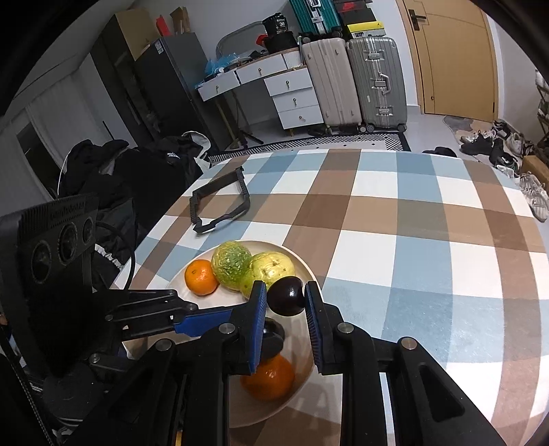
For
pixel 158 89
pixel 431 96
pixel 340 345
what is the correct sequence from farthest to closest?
pixel 158 89 → pixel 431 96 → pixel 340 345

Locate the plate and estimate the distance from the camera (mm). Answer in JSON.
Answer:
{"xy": [311, 274], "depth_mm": 178}

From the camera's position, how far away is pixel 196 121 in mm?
1653

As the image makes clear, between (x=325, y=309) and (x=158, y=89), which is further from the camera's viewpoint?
(x=158, y=89)

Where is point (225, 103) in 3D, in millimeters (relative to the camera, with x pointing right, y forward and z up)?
(-611, 1794, 1381)

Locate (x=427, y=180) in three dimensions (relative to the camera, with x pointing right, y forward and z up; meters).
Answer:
(0.206, 0.246, 0.083)

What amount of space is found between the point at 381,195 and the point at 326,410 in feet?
0.825

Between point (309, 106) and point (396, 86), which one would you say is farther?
point (309, 106)

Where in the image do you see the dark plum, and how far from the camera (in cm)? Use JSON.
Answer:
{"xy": [286, 296], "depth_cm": 12.2}

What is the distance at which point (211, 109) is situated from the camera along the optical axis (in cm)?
170.4

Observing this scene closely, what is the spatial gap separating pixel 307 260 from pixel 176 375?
0.181 metres

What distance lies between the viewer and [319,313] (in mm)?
88

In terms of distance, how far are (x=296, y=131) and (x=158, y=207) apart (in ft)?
4.705

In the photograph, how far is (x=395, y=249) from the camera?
7.80 inches

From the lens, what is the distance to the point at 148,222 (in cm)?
58.4

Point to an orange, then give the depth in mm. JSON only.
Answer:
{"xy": [269, 377], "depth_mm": 120}

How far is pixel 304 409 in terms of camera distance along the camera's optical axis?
0.126 m

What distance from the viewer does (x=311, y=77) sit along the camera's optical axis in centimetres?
116.4

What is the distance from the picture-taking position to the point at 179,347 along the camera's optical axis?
0.069m

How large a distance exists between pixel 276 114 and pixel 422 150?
4.882ft
